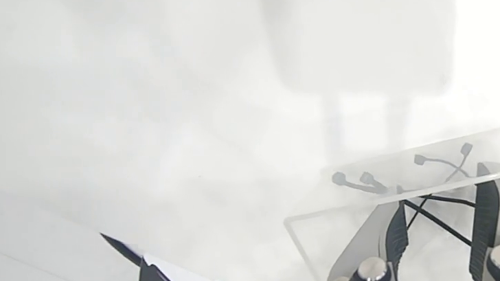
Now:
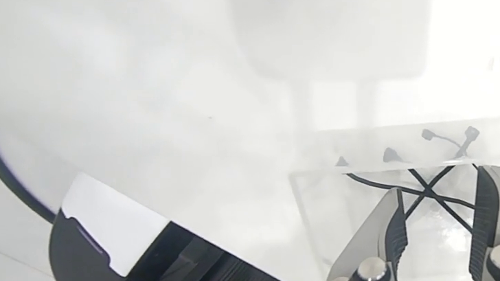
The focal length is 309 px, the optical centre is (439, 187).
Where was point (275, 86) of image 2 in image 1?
[252, 141]
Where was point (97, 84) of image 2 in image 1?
[110, 165]
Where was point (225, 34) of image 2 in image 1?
[200, 104]
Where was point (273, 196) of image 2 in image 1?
[273, 239]
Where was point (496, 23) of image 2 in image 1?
[444, 42]
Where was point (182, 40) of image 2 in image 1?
[167, 116]
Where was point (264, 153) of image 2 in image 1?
[256, 202]
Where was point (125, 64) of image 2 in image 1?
[127, 145]
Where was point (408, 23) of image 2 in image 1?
[358, 59]
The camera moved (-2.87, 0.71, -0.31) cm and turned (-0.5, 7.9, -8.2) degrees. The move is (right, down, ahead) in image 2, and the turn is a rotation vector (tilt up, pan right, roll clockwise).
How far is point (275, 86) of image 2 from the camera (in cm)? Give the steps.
In image 1: (252, 141)
Lens distortion: small
Corrected for the turn = (252, 141) rotated by (0.5, -7.9, 8.2) degrees = (198, 101)
Parallax in x = 198 − 275 = -77 px
Pixels from centre = 198 − 439 = -241 px
Depth = (focal length × move right − pixels from centre × move ahead) ÷ parallax = (309 × (-2.87) − (-241) × (-0.31)) ÷ (-77) = (-886.83 − 74.71) ÷ (-77) = -961.54 ÷ (-77) = 12.5 cm
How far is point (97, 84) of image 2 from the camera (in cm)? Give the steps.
In image 1: (110, 165)
Lens distortion: small
Corrected for the turn = (110, 165) rotated by (0.5, -7.9, 8.2) degrees = (11, 99)
Parallax in x = 11 − 97 = -86 px
Pixels from centre = 11 − 439 = -428 px
Depth = (focal length × move right − pixels from centre × move ahead) ÷ parallax = (309 × (-2.87) − (-428) × (-0.31)) ÷ (-86) = (-886.83 − 132.68) ÷ (-86) = -1019.51 ÷ (-86) = 11.9 cm
